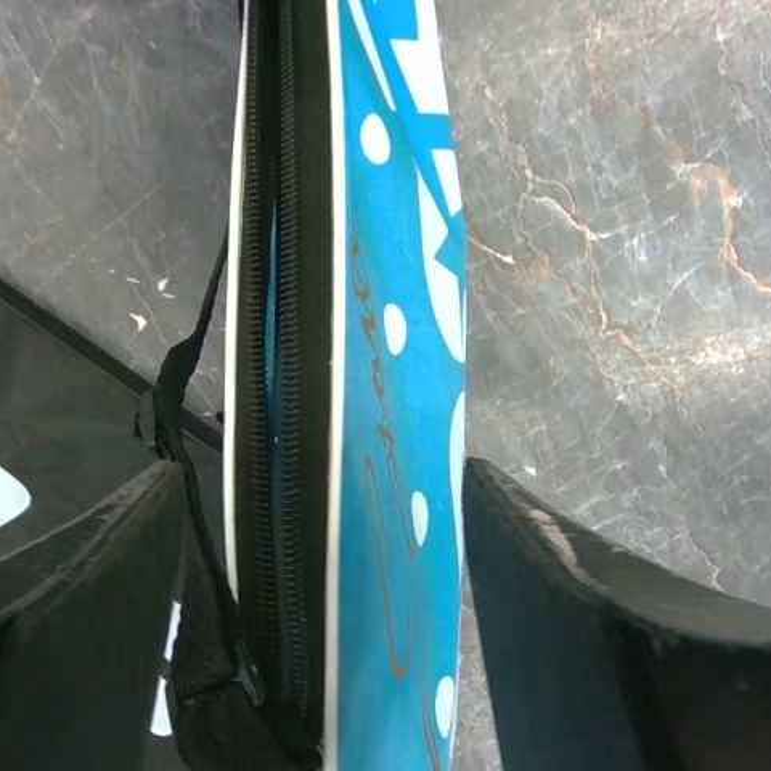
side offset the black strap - 0.9 inches left
